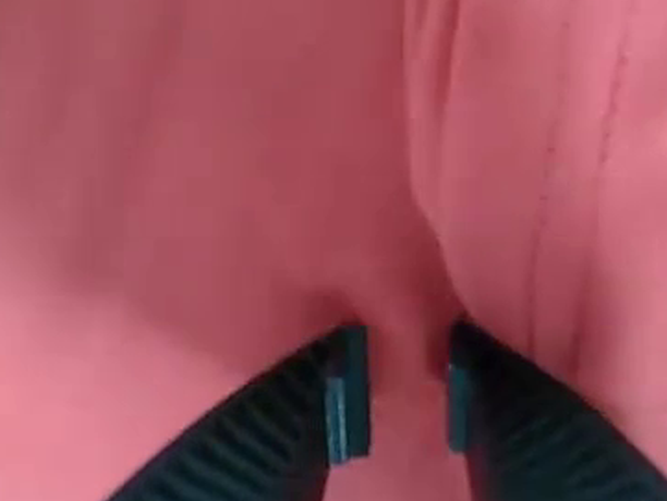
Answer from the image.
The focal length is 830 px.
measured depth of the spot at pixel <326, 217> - 120 mm
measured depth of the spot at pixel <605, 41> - 99 mm
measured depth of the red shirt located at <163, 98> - 116 mm
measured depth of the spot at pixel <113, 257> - 128 mm
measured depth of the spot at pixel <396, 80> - 111 mm
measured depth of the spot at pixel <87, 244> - 127 mm
